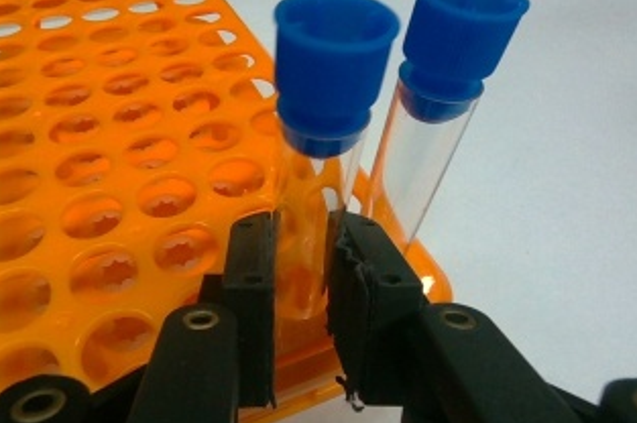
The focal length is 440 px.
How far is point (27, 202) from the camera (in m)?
0.134
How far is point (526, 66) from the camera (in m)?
0.278
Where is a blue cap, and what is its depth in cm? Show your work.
Position in the image: (336, 27)
Endpoints: (275, 75), (381, 75)
Apparent span = 381 - 275 = 106 px
Physical span ≈ 1.3 cm
Distance from the camera = focal length · physical span / apparent span = 440 · 1.3 / 106 = 5.4 cm
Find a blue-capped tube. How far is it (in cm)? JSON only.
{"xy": [462, 25], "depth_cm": 6.3}
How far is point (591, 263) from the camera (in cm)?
18.0
